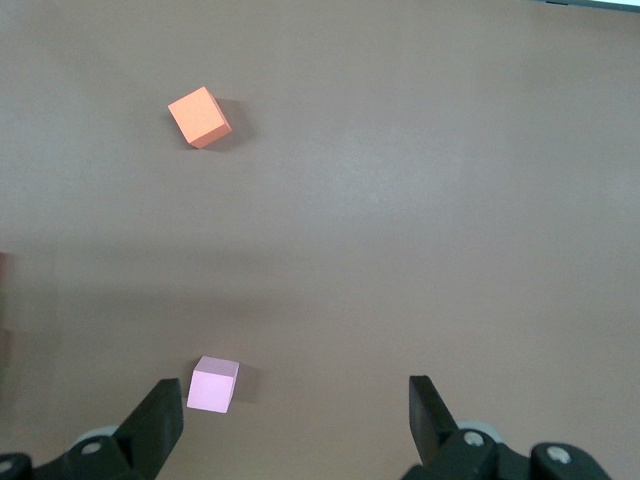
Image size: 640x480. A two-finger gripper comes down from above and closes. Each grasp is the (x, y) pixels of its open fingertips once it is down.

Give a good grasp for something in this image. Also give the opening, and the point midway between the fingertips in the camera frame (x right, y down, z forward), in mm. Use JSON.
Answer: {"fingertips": [[189, 378], [241, 387]], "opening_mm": 85, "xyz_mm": [-175, 231, 628]}

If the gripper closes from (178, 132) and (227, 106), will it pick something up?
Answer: Yes

